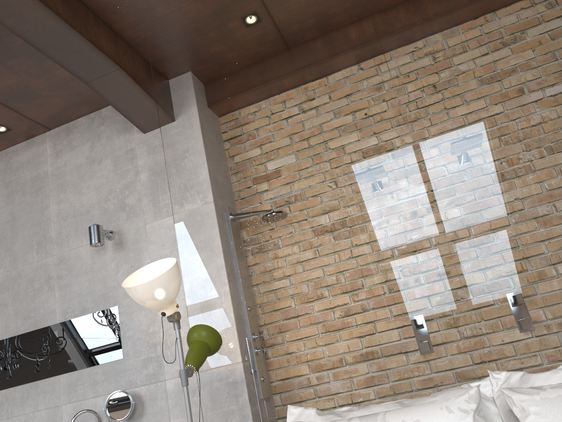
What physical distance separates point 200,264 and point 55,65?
194cm

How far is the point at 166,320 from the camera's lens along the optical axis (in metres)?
3.40

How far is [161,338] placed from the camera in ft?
11.1

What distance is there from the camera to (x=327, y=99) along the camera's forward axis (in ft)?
8.87

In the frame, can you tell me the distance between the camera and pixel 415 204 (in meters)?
2.40

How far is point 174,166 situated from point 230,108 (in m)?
0.48

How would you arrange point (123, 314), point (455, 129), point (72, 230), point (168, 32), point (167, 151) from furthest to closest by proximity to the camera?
1. point (72, 230)
2. point (123, 314)
3. point (168, 32)
4. point (167, 151)
5. point (455, 129)

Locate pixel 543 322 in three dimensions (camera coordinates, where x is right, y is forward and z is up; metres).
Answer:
(1.13, 2.10, -0.48)

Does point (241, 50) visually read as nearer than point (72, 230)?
Yes

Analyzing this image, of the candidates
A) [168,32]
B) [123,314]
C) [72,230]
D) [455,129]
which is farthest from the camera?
[72,230]

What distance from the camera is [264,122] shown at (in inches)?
110

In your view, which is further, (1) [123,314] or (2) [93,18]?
(1) [123,314]

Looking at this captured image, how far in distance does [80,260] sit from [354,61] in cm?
254

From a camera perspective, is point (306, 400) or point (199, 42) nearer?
point (306, 400)

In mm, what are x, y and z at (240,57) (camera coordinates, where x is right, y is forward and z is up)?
(-246, 2972, 933)

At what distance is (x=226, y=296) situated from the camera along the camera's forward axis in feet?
8.56

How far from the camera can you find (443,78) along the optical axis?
99.0 inches

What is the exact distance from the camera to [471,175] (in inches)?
92.4

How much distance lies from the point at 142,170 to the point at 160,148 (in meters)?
0.22

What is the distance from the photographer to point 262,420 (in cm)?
238

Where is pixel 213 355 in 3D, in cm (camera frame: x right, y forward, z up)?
(-35, 255, -76)

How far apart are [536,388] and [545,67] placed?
1.54 meters

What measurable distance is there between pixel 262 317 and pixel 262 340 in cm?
12
